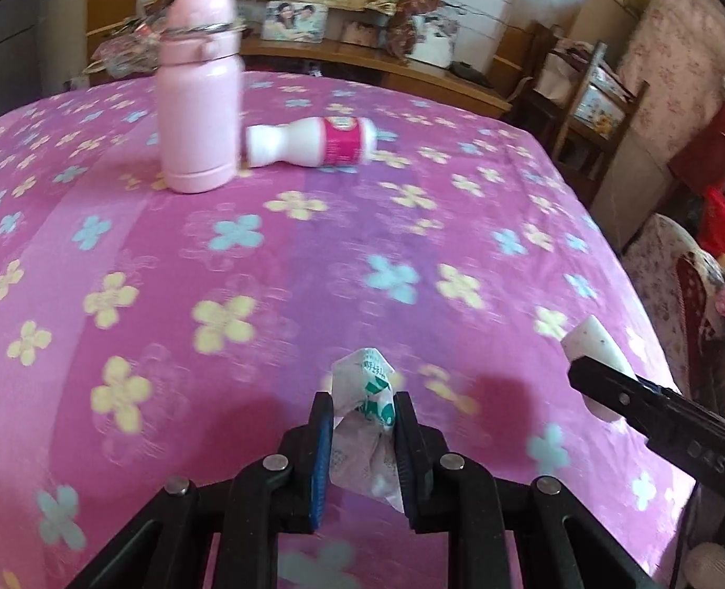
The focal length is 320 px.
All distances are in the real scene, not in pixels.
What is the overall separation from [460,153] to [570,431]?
0.365 metres

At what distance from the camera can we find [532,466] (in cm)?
15.4

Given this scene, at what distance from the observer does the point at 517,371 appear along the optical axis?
195 mm

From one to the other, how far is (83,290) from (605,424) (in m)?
0.391

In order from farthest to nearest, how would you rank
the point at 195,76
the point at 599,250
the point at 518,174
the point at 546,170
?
the point at 546,170 → the point at 518,174 → the point at 599,250 → the point at 195,76

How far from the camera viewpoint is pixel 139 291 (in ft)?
0.544

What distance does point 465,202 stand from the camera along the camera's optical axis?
12.28 inches

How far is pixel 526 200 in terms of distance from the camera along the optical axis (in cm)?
36.7

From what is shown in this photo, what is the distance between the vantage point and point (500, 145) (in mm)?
488

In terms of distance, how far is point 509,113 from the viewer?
1.348 metres

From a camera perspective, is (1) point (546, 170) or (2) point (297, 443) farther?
(1) point (546, 170)

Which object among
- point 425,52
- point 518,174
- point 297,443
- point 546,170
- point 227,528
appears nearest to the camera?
point 227,528

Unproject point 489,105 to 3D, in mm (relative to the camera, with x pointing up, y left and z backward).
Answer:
(822, -541, -1136)

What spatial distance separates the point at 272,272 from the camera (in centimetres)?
19.8

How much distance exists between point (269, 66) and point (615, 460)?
1488 millimetres

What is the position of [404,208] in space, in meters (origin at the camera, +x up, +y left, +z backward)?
(0.076, -0.037, -0.275)

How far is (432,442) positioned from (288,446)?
4.1 cm

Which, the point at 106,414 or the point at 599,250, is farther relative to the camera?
the point at 599,250

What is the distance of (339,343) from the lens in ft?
0.584

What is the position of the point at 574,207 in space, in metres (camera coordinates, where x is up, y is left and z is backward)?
(0.147, -0.340, -0.423)

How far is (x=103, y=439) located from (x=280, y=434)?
0.096 metres

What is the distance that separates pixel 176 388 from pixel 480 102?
144.9cm

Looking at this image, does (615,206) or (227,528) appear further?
(615,206)
